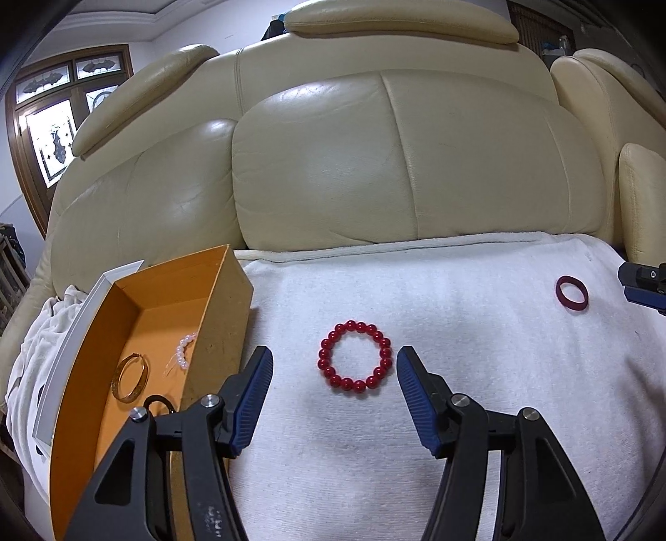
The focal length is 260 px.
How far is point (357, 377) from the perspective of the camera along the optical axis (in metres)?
0.181

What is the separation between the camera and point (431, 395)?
79 mm

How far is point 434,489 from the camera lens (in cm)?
10.9

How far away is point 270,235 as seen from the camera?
1.080 feet

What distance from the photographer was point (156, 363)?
0.212m

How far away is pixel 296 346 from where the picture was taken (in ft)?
0.699

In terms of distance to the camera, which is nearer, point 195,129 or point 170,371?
point 170,371

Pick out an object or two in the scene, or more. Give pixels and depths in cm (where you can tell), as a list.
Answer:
- orange box (142, 333): 24.7 cm
- cream leather sofa (375, 158): 27.1 cm
- dark red ring band (571, 292)
- gold bangle (130, 383)
- white towel (458, 333): 19.2 cm
- red bead bracelet (355, 358)

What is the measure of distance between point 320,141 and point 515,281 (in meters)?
0.281

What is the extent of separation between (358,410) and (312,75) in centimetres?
50.0

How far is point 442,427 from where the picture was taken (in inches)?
2.64

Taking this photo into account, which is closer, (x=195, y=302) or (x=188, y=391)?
(x=188, y=391)

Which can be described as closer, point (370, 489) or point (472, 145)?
point (370, 489)

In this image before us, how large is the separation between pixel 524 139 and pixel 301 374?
0.404m

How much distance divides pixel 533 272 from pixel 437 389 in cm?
24.4

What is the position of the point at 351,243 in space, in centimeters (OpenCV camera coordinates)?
(2.2, -5.1, 30.6)

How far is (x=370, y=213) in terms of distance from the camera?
0.946 ft

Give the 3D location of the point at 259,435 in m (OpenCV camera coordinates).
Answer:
(-0.052, 0.108, 0.156)
